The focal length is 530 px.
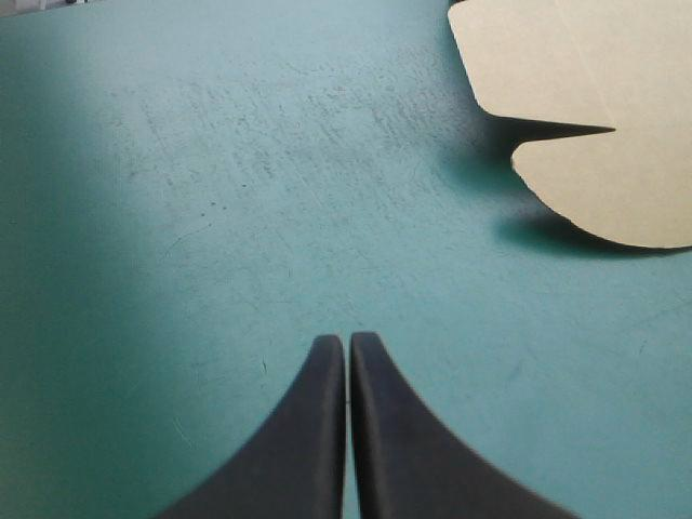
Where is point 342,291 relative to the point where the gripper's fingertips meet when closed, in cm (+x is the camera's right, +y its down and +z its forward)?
(-0.1, 0.7, 22.9)

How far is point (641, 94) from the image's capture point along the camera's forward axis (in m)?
0.425

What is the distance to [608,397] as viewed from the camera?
0.296 m

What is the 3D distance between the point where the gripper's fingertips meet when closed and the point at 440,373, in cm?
20.1

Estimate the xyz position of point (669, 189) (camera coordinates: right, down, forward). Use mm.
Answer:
(232, -31, 382)

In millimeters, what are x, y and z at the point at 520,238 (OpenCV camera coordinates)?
(127, 4, 381)

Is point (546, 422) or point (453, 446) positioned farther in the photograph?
point (546, 422)

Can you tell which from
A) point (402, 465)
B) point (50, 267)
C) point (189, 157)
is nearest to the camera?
point (402, 465)

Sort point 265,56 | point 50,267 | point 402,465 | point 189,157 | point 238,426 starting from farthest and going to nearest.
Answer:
point 265,56 > point 189,157 > point 50,267 > point 238,426 > point 402,465

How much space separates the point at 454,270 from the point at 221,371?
6.44 inches

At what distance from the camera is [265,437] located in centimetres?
7.8

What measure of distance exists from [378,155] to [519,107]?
0.118m

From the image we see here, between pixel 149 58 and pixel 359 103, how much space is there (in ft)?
0.788

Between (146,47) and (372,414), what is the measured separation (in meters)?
0.607

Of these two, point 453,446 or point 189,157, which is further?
point 189,157

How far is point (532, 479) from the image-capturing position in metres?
0.265

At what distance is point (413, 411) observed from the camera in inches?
3.29

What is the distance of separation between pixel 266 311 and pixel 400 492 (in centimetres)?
28.1

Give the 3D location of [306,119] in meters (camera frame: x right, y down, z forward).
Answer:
(-0.032, -0.104, 0.491)

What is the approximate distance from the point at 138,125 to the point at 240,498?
477 mm

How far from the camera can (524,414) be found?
289 mm

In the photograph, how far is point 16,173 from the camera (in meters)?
0.440

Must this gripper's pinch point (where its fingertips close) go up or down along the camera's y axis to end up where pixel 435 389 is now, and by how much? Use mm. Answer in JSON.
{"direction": "down", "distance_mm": 56}

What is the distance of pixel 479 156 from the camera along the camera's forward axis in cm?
44.9

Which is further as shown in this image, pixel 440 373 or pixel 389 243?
pixel 389 243

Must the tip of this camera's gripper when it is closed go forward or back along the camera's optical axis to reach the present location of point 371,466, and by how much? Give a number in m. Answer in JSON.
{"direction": "back", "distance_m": 0.047}

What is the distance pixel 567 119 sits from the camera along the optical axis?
419 millimetres
